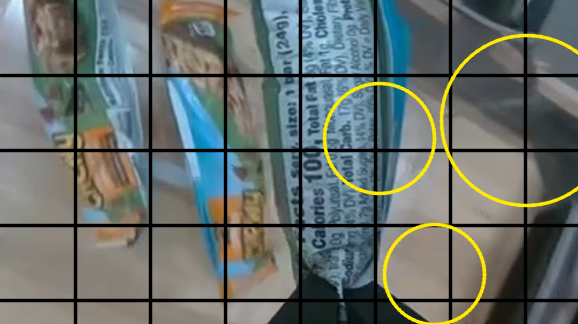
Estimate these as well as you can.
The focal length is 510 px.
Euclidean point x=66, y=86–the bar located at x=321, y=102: 14.6 centimeters
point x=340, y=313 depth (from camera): 8.5 centimeters
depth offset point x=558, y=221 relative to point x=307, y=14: 20.8 centimeters
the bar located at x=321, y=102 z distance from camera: 9.6 centimeters
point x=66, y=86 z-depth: 20.5 centimeters
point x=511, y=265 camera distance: 30.8 centimeters
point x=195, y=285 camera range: 24.8 centimeters
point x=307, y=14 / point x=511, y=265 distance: 26.5 centimeters
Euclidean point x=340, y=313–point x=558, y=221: 26.8 centimeters
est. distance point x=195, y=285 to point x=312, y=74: 17.8 centimeters
